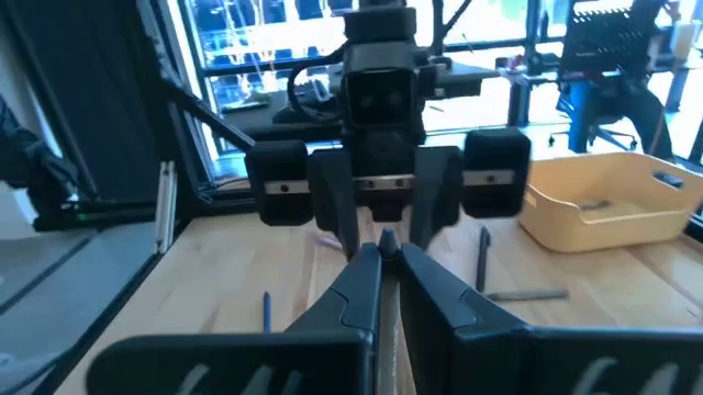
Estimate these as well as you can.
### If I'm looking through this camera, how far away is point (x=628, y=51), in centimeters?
198.9 centimeters

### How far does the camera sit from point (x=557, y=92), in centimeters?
303.3 centimeters

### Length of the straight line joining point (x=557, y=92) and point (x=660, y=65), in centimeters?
96.5 centimeters

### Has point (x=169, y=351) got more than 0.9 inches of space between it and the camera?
yes

